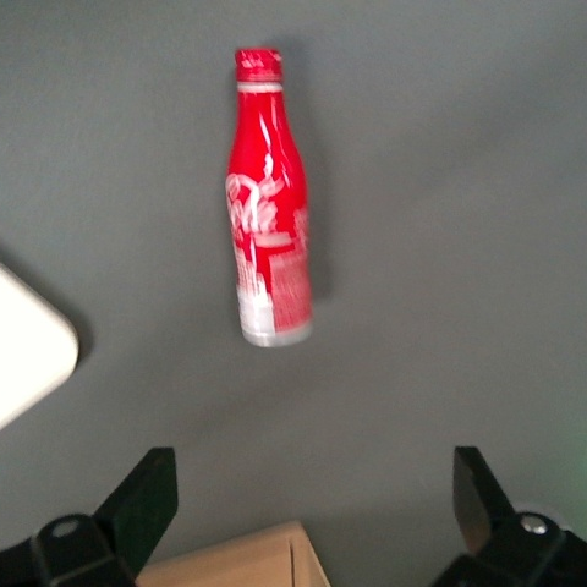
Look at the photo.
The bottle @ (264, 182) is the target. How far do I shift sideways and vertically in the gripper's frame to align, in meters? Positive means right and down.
(-0.035, -0.102)

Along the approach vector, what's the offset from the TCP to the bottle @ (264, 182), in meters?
0.137

